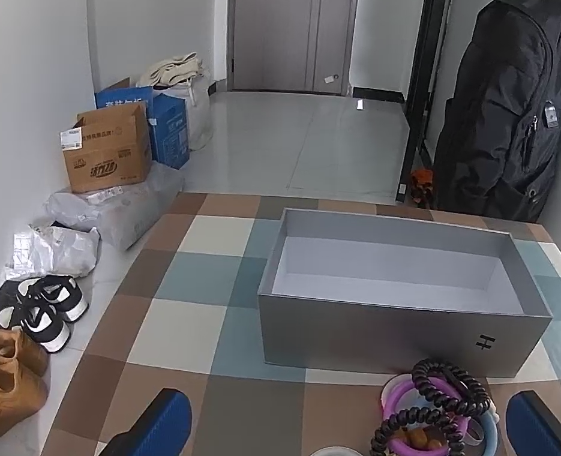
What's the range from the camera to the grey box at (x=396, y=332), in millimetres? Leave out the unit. 200
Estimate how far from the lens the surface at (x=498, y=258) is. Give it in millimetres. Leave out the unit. 264
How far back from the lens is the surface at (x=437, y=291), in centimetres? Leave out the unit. 28.4
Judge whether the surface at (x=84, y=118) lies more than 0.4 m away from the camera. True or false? true
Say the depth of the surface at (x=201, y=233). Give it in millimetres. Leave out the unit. 362
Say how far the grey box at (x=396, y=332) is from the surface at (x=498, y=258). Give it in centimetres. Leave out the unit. 13.4
